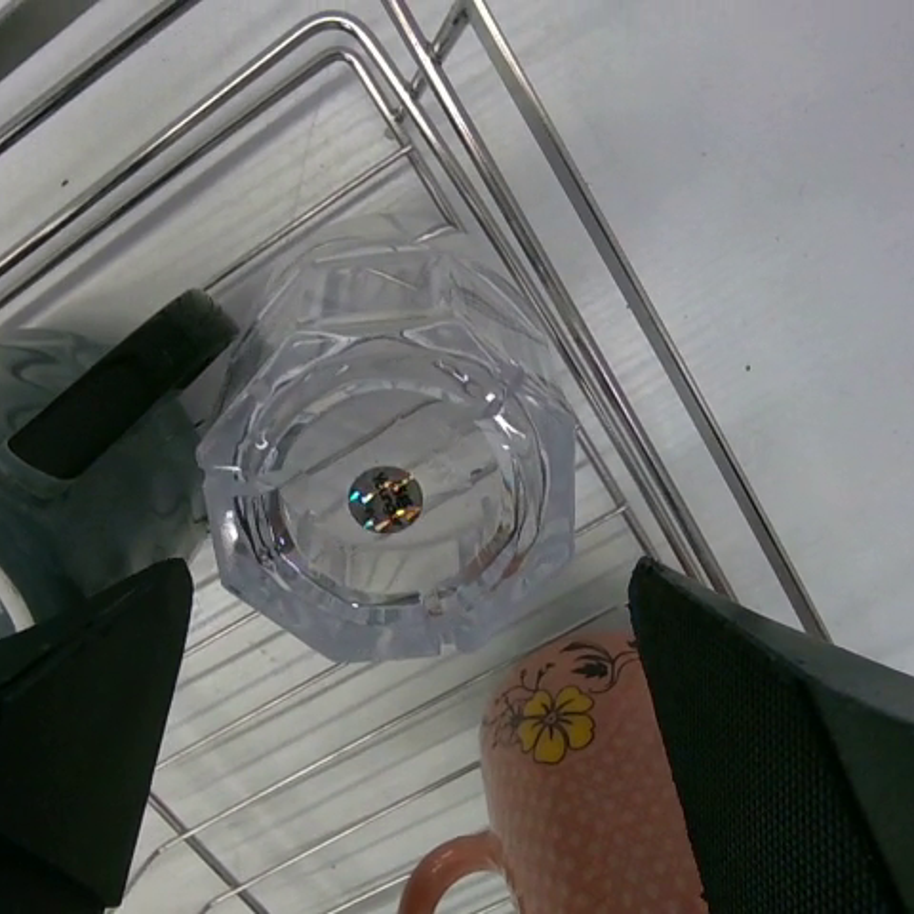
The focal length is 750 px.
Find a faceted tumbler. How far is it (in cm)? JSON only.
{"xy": [393, 496], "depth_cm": 13.0}
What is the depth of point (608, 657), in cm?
22.5
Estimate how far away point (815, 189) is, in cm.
21.7
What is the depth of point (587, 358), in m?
0.235
